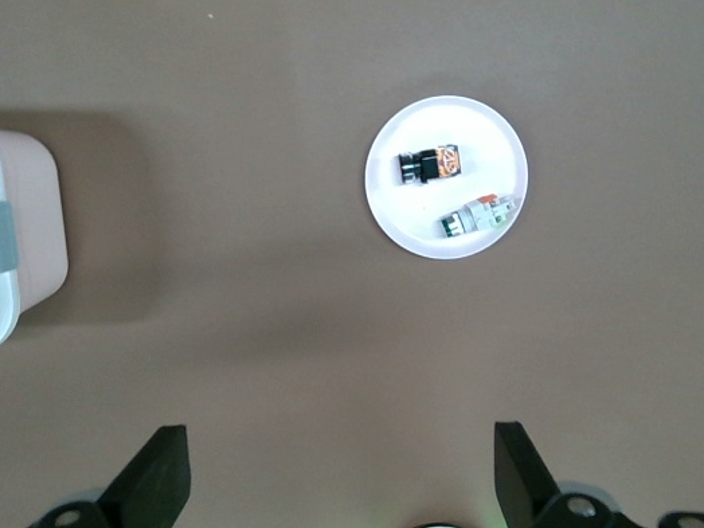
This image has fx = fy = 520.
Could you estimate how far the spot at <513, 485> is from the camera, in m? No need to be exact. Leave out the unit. 0.13
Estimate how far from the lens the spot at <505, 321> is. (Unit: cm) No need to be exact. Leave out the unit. 63
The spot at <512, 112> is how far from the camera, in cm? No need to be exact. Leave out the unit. 58
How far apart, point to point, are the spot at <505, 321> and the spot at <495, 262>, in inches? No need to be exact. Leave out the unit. 3
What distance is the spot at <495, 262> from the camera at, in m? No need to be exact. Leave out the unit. 0.62
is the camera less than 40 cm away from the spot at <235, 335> No
